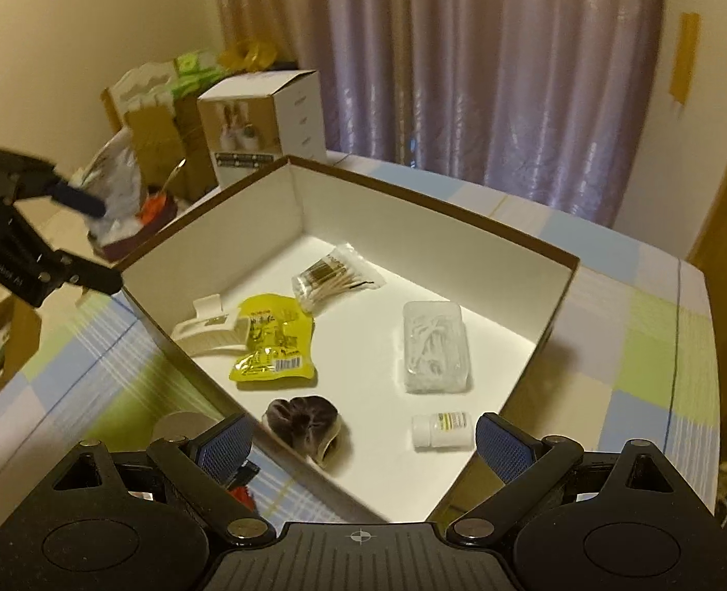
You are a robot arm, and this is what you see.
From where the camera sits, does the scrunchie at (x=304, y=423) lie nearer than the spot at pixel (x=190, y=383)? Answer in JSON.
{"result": true}
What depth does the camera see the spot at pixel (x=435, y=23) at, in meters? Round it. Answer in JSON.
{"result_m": 1.09}
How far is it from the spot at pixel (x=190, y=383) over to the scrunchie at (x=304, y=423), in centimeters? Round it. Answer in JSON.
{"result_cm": 14}
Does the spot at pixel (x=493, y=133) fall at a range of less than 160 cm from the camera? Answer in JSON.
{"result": true}
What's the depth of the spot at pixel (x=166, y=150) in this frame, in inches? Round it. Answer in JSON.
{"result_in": 42}
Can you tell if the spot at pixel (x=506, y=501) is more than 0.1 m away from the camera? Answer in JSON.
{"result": false}
